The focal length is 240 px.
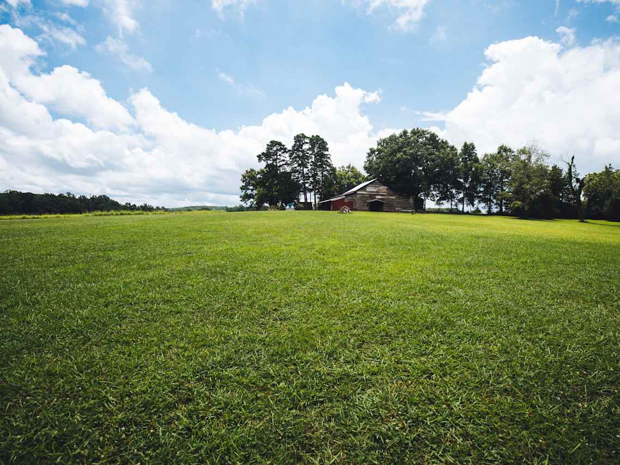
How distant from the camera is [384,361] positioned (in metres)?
2.52

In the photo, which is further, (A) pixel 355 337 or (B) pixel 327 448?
(A) pixel 355 337

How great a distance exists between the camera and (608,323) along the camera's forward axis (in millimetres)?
3132

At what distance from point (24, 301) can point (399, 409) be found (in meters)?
5.37

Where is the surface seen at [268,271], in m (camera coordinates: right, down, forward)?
(-0.90, 0.85, 5.36)

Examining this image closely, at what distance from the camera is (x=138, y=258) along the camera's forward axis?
6357 millimetres

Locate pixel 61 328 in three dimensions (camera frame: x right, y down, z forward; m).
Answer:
(-3.02, 1.18, 3.15)

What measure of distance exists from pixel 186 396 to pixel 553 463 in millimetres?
2807

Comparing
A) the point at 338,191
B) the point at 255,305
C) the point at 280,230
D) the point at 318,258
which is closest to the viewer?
the point at 255,305

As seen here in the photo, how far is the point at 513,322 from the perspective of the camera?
318cm

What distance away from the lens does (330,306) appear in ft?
12.1

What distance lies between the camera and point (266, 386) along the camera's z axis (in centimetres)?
228

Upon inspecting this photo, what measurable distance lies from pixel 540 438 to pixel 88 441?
328 centimetres

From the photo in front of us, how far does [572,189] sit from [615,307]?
53719 millimetres

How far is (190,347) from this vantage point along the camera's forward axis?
9.16ft

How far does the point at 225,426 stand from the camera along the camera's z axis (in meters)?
1.91

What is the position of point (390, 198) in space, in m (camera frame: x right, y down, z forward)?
(13.67, -5.78, 40.81)

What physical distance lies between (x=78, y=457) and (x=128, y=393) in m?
0.51

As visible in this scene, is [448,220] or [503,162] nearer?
[448,220]

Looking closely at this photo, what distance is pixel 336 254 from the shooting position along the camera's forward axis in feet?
22.6

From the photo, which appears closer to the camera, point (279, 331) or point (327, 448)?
point (327, 448)

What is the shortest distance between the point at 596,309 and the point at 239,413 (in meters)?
5.24

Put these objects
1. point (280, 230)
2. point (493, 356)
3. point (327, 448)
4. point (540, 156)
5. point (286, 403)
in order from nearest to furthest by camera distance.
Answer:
point (327, 448) → point (286, 403) → point (493, 356) → point (280, 230) → point (540, 156)
